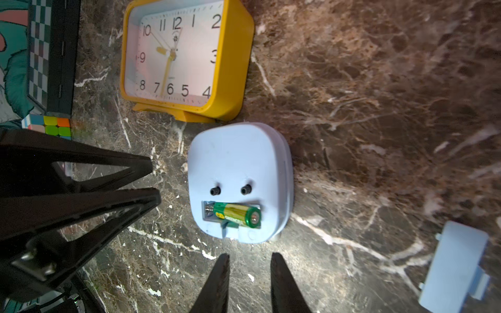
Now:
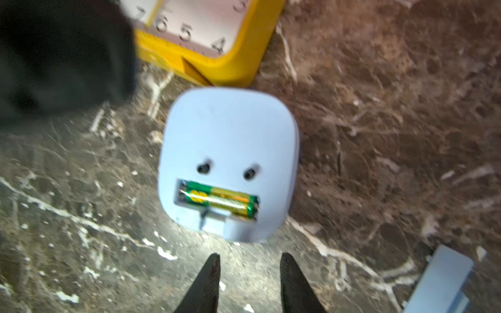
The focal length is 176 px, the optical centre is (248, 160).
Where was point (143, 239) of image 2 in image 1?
[191, 246]
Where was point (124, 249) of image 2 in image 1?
[181, 254]
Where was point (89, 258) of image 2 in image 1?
[161, 263]
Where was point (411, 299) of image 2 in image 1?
[426, 281]
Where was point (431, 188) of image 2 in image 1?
[425, 164]
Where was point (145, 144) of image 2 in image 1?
[180, 174]
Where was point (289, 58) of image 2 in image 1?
[266, 79]
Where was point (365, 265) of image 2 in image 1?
[371, 249]
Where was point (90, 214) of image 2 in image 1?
[157, 231]
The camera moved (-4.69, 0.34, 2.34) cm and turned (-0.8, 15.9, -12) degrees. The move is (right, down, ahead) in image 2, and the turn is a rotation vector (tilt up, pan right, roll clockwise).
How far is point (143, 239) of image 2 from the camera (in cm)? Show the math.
Match in image 1: (191, 246)
Lens distortion: small, but non-square pixels can throw off triangulation
Depth ~ 17.0 cm
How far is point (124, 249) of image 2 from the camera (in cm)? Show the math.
Match in image 1: (181, 254)
Lens distortion: small, but non-square pixels can throw off triangulation
Depth ~ 17.4 cm
